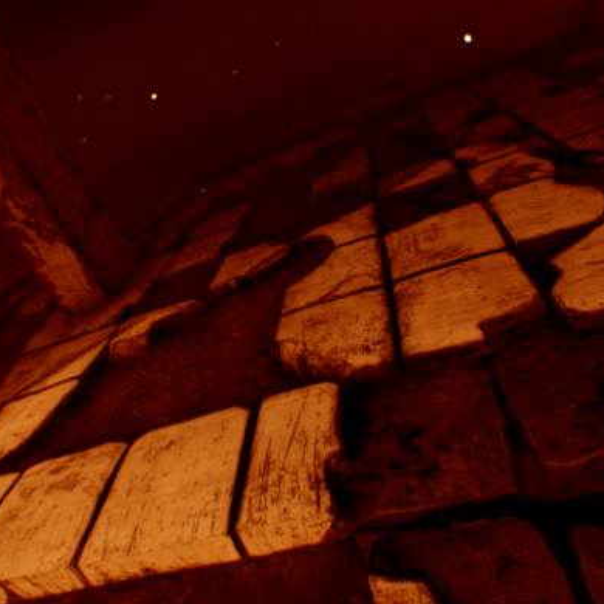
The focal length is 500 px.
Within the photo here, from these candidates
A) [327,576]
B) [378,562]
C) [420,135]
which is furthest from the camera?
[420,135]

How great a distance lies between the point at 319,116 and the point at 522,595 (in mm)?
6247

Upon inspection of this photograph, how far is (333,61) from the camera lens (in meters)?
9.54

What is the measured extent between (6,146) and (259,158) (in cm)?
327

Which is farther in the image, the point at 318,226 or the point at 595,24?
the point at 595,24

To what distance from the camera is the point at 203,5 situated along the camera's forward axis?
30.1ft

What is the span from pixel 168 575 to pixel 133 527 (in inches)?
7.1

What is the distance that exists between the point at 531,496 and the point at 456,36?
8.59m

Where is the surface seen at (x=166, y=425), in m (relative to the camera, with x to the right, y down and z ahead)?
(-0.59, 0.52, 2.25)

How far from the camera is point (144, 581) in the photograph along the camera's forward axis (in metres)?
1.71

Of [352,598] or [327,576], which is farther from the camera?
[352,598]

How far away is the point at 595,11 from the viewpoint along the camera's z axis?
15.2 feet

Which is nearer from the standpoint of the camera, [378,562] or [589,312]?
[378,562]

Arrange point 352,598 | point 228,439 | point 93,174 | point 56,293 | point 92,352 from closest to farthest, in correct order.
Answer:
point 228,439, point 92,352, point 56,293, point 352,598, point 93,174

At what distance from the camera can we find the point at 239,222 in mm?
4056

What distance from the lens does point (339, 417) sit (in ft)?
5.65

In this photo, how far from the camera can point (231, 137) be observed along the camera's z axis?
830 centimetres

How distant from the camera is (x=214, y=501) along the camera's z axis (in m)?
1.62

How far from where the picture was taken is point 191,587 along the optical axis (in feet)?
5.47

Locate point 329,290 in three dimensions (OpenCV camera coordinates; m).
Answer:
(0.13, -0.07, 2.42)

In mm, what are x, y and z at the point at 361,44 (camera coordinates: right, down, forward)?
(1191, -5153, 9326)

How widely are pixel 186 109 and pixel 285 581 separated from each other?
10.3 metres

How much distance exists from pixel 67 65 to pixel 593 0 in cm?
978
